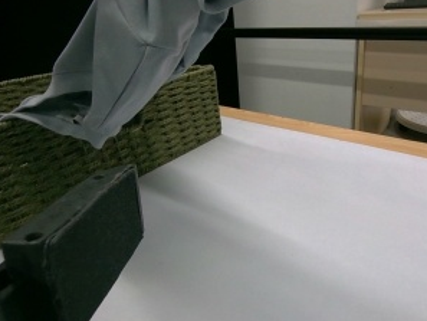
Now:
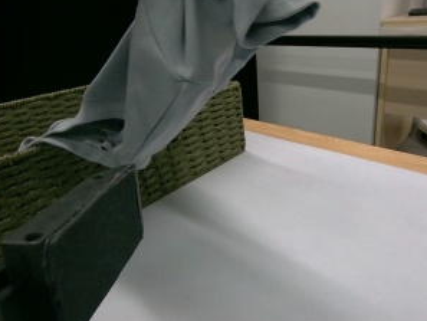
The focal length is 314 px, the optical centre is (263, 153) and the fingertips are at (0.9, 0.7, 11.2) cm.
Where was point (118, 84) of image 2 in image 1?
[86, 54]
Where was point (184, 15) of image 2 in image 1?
out of view
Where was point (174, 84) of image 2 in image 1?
[138, 48]
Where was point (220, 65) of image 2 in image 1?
[184, 33]
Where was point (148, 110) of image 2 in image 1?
[115, 75]
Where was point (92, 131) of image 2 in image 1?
[64, 106]
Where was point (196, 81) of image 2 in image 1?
[159, 45]
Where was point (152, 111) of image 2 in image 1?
[118, 77]
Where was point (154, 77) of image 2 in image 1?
[119, 41]
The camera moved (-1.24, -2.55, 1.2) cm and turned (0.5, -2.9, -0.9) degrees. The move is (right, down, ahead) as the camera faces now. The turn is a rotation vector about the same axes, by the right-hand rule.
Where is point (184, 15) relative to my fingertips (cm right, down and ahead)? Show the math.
In image 1: out of view, so can't triangulate
Depth by eye ≈ 20.5 cm
Right of the camera = (x - centre x) * depth / focal length = (184 - 263) * 20.5 / 314 = -5.2 cm
Down from the camera = (y - centre y) * depth / focal length = (15 - 153) * 20.5 / 314 = -9.0 cm
Offset = (right, down, depth) - fingertips = (-5.2, -9.0, 20.5) - (0.9, 0.7, 11.2) = (-6.1, -9.7, 9.3) cm
Would the fingertips close on that exact spot? no
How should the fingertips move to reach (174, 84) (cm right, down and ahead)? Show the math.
In image 1: (138, 48)
Lens distortion: small
With the camera's turn undone = (138, 48) rotated by (-0.5, 2.9, 0.9) degrees = (158, 51)
Parallax in y = 51 - 84 = -33 px
Pixels from centre = 51 - 153 = -102 px
Depth = (focal length * move down - pixels from centre * move ahead) / parallax = (314 * (-2.55) - (-102) * 1.2) / (-33) = (-800.7 - (-122.4)) / (-33) = -678.3 / (-33) = 20.6 cm
Right of the camera = (x - centre x) * depth / focal length = (174 - 263) * 20.6 / 314 = -5.8 cm
Down from the camera = (y - centre y) * depth / focal length = (84 - 153) * 20.6 / 314 = -4.5 cm
Offset = (right, down, depth) - fingertips = (-5.8, -4.5, 20.6) - (0.9, 0.7, 11.2) = (-6.7, -5.2, 9.4) cm
Would the fingertips close on that exact spot? no
